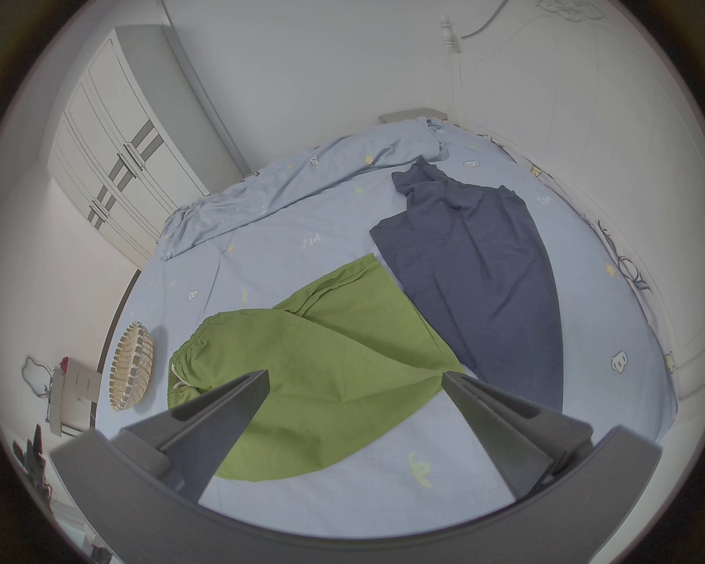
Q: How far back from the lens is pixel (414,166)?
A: about 505mm
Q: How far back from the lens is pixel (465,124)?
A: about 659mm
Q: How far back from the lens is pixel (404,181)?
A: about 452mm
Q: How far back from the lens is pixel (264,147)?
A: about 1238mm
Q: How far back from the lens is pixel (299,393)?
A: about 233mm
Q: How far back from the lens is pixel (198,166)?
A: about 885mm
